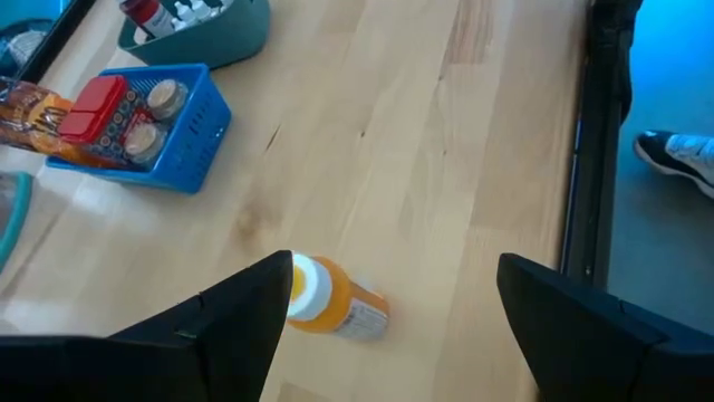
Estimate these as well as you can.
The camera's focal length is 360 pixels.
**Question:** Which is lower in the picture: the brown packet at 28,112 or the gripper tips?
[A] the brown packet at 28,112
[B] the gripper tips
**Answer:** B

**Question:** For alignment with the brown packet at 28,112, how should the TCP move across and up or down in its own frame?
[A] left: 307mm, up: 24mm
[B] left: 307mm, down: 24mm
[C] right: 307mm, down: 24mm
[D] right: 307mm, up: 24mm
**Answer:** A

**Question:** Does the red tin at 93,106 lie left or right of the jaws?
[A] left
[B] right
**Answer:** A

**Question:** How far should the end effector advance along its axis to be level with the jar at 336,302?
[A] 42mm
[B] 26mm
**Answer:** A

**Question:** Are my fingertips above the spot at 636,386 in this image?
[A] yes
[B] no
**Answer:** A

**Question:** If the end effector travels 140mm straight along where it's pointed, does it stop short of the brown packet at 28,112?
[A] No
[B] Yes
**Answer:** B

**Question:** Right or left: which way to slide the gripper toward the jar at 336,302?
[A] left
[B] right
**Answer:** A

